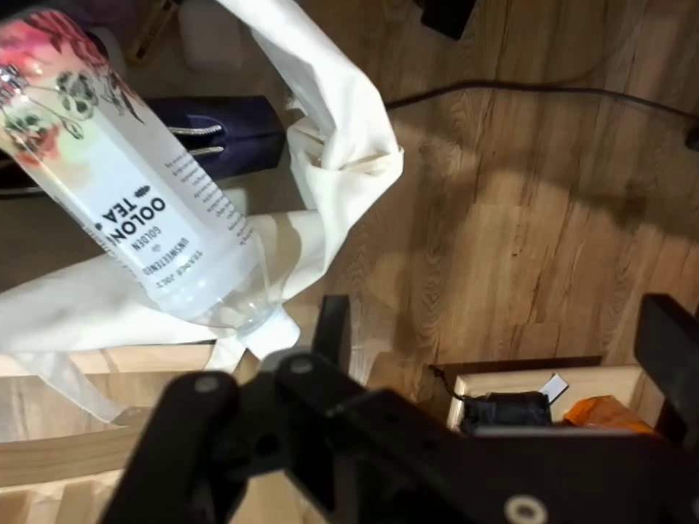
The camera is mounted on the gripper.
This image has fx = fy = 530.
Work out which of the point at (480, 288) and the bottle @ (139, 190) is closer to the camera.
bottle @ (139, 190)

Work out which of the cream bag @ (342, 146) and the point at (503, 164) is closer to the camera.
cream bag @ (342, 146)

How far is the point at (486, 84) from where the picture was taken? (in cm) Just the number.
109.6

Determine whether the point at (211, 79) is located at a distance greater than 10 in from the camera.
yes

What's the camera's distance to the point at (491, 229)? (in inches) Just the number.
48.9

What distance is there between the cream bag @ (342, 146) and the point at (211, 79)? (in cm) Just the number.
18.5

